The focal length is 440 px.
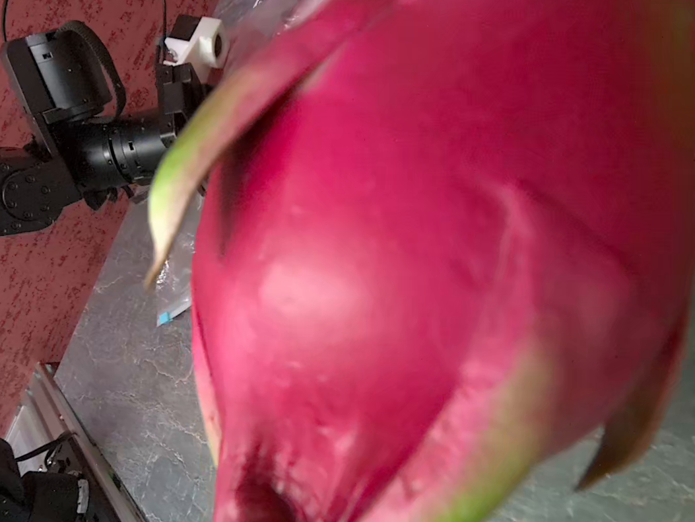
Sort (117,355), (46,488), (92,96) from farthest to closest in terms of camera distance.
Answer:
(117,355) → (46,488) → (92,96)

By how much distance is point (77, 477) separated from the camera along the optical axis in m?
0.470

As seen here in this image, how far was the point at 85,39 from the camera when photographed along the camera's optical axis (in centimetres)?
34.3

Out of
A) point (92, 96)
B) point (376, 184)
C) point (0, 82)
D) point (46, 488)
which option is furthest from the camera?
point (0, 82)

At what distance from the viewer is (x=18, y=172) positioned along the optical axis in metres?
0.322

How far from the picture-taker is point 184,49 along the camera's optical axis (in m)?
0.408

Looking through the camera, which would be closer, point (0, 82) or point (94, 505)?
point (94, 505)

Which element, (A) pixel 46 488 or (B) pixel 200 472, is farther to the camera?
(A) pixel 46 488

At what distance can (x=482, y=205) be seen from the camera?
0.057 meters

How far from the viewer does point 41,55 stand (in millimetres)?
330

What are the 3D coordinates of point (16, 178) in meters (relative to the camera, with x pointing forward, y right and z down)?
(0.322, -0.261, -0.061)

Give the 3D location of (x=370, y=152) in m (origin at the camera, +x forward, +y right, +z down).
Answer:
(0.058, 0.002, -0.012)

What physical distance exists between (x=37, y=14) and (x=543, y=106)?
2.595 ft

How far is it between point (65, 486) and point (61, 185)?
322 millimetres

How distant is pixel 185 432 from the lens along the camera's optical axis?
0.419m

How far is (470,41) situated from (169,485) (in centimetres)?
46.0

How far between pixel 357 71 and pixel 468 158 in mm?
17

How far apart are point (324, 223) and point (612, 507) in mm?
250

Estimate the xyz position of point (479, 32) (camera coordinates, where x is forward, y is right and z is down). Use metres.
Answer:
(0.060, 0.015, -0.026)

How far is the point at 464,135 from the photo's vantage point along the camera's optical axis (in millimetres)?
57

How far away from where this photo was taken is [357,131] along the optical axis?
0.058 m

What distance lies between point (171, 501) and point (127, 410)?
0.145 metres

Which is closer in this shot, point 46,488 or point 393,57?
point 393,57
